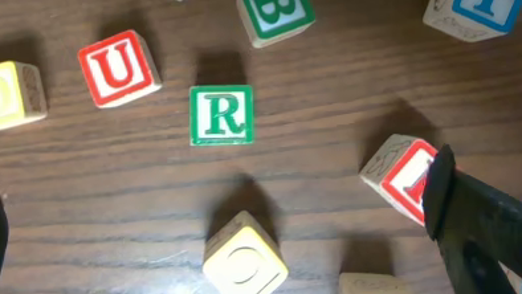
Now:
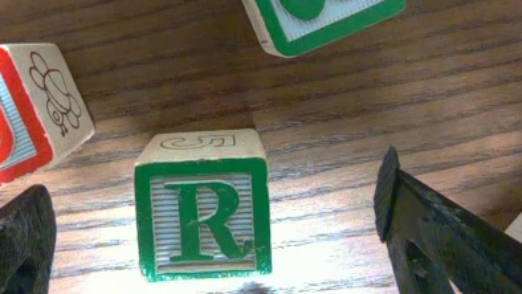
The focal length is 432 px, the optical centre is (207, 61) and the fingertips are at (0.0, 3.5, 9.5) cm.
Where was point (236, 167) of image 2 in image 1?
[238, 89]
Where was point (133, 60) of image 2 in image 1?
[185, 47]
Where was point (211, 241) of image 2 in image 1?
[224, 124]
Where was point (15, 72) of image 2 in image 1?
[136, 42]
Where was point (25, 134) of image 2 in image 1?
[139, 71]
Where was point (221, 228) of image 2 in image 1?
[230, 118]
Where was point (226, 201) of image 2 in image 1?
[233, 104]
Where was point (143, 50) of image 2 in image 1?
[190, 43]
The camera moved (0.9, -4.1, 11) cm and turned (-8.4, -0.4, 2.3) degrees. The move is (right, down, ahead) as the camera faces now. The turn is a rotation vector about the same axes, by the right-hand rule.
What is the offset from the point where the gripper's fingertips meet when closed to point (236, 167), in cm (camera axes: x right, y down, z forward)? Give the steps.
Match in image 1: (238, 89)
Lens distortion: small
With the camera's turn undone = (238, 89) rotated by (8.4, 0.4, -2.3) degrees = (241, 24)
Disparity in y = 24 - 167 = -143 px
Pixels from centre = 24 - 61 = -37 px
Depth = (focal length * move down - pixels from centre * move ahead) / disparity = (432 * (-4.1) - (-37) * 11) / (-143) = (-1771.2 - (-407)) / (-143) = -1364.2 / (-143) = 9.5 cm
Right of the camera = (x - centre x) * depth / focal length = (236 - 207) * 9.5 / 432 = 0.6 cm
Down from the camera = (y - centre y) * depth / focal length = (167 - 61) * 9.5 / 432 = 2.3 cm
Offset = (right, down, depth) - fingertips = (0.6, 2.3, 9.5) - (0.0, 3.5, 9.5) = (0.6, -1.2, 0.0) cm
Between the fingers? maybe
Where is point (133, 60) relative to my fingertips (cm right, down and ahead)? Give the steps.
Match in image 1: (185, 47)
Lens distortion: small
With the camera's turn undone = (185, 47) rotated by (8.4, 0.4, -2.3) degrees = (186, -16)
Disparity in y = -16 - 60 = -76 px
Pixels from centre = -16 - 61 = -77 px
Depth = (focal length * move down - pixels from centre * move ahead) / disparity = (432 * (-4.1) - (-77) * 11) / (-76) = (-1771.2 - (-847)) / (-76) = -924.2 / (-76) = 12.2 cm
Right of the camera = (x - centre x) * depth / focal length = (133 - 207) * 12.2 / 432 = -2.1 cm
Down from the camera = (y - centre y) * depth / focal length = (60 - 61) * 12.2 / 432 = 0.0 cm
Offset = (right, down, depth) - fingertips = (-2.1, 0.0, 12.2) - (0.0, 3.5, 9.5) = (-2.1, -3.5, 2.7) cm
Between the fingers? no
